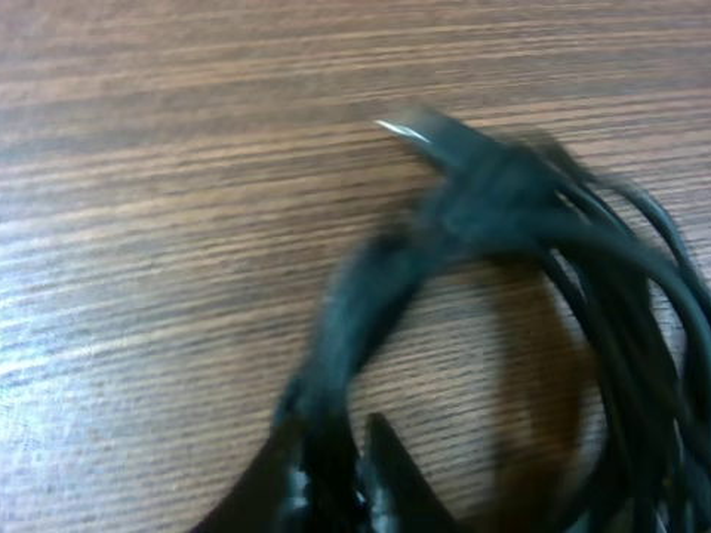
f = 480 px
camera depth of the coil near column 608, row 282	11.9 centimeters
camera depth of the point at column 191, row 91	11.8 centimeters
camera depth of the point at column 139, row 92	11.5 centimeters
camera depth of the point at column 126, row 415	10.3 centimeters
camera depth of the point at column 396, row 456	7.3 centimeters
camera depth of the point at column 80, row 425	10.1 centimeters
